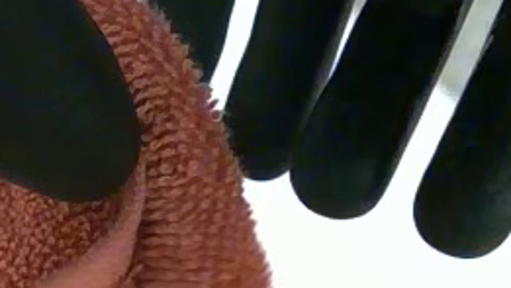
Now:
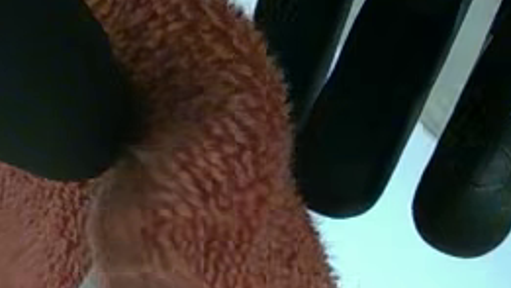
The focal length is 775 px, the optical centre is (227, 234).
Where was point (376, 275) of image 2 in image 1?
out of view
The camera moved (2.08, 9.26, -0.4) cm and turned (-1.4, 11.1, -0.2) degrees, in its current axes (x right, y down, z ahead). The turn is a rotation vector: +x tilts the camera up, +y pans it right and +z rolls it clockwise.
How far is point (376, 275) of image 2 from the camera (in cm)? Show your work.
In image 1: out of view, so can't triangulate
Depth by eye ≈ 42.4 cm
